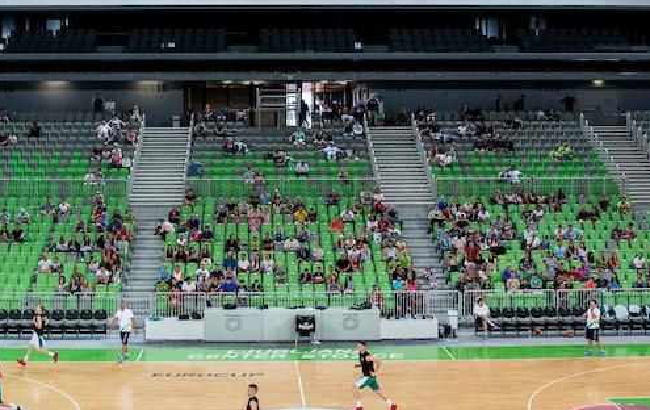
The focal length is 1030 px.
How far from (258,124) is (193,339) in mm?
20365

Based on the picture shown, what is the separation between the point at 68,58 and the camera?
158 ft

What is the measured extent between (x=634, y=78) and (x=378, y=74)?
12792 mm

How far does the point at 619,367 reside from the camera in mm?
28751

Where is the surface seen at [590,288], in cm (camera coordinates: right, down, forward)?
(851, 263, 3410)

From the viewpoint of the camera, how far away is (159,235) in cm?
3709

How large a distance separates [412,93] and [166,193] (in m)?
16.2

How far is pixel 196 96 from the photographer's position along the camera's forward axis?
166 feet

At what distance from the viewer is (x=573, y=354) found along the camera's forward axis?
100 feet

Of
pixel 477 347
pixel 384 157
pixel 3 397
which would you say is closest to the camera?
pixel 3 397

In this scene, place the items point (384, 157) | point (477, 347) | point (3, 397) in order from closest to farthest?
point (3, 397) → point (477, 347) → point (384, 157)

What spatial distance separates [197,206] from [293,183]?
156 inches

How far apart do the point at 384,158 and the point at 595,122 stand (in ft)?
40.0

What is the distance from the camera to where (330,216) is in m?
38.5

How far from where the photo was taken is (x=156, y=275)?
1383 inches

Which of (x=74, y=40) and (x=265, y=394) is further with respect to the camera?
(x=74, y=40)

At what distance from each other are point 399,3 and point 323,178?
1105 cm

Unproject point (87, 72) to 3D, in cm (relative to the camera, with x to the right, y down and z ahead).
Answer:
(-1156, -640, 4885)

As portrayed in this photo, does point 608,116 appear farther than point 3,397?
Yes

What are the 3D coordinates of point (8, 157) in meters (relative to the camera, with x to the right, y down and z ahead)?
(-13.42, -2.02, 42.68)

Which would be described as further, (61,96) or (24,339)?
(61,96)

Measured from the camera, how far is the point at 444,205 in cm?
3944

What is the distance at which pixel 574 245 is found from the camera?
1434 inches
